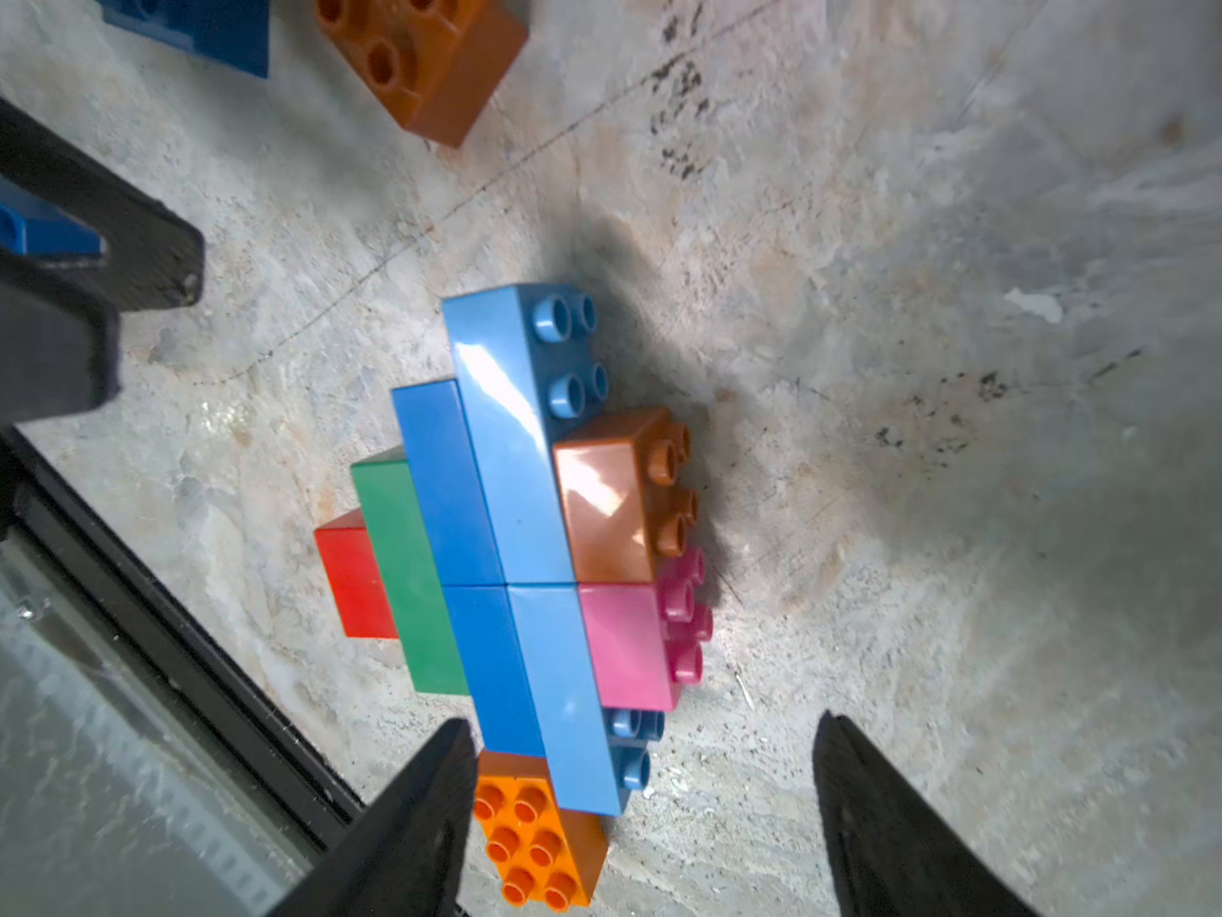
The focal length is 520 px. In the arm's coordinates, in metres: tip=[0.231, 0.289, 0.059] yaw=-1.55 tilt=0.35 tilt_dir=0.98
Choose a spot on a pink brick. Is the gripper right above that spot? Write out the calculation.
Pink brick: pixel (648, 625)
Going straight down, the gripper lands at: (663, 662)
Gap right in the picture: about -0.004 m
Gap up in the picture: about 0.008 m
Picture right, in the arm's axes = (cos(yaw), sin(yaw)) = (cos(-1.55), sin(-1.55)) = (0.021, -1.000)
Picture up, in the arm's axes = (-sin(yaw), cos(yaw)) = (1.000, 0.021)
Move = gap right * picture right + gap up * picture up = -0.004 * (0.021, -1.000) + 0.008 * (1.000, 0.021) = (0.008, 0.004) m
Target = tip + move = (0.231, 0.289) + (0.008, 0.004) = (0.239, 0.293) m
Length of the move = sqrt(0.008^2 + 0.004^2) = 0.009 m
Lined up (within 0.02 m)? 0.009 < 0.02, so yes
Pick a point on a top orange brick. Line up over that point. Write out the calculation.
Top orange brick: pixel (429, 52)
Going straight down, the gripper lands at: (663, 662)
Gap right in the picture: about -0.057 m
Gap up in the picture: about 0.122 m
Picture right, in the arm's axes = (cos(yaw), sin(yaw)) = (cos(-1.55), sin(-1.55)) = (0.021, -1.000)
Picture up, in the arm's axes = (-sin(yaw), cos(yaw)) = (1.000, 0.021)
Move = gap right * picture right + gap up * picture up = -0.057 * (0.021, -1.000) + 0.122 * (1.000, 0.021) = (0.121, 0.060) m
Target = tip + move = (0.231, 0.289) + (0.121, 0.060) = (0.352, 0.349) m
Length of the move = sqrt(0.121^2 + 0.060^2) = 0.135 m
Lined up before moving (within 0.02 m)? 0.135 >= 0.02, so no
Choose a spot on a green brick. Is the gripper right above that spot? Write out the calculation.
Green brick: pixel (383, 475)
Going straight down, the gripper lands at: (663, 662)
Gap right in the picture: about -0.072 m
Gap up in the picture: about 0.035 m
Picture right, in the arm's axes = (cos(yaw), sin(yaw)) = (cos(-1.55), sin(-1.55)) = (0.021, -1.000)
Picture up, in the arm's axes = (-sin(yaw), cos(yaw)) = (1.000, 0.021)
Move = gap right * picture right + gap up * picture up = -0.072 * (0.021, -1.000) + 0.035 * (1.000, 0.021) = (0.033, 0.073) m
Target = tip + move = (0.231, 0.289) + (0.033, 0.073) = (0.264, 0.362) m
Length of the move = sqrt(0.033^2 + 0.073^2) = 0.080 m
Lined up (within 0.02 m)? 0.080 >= 0.02, so no
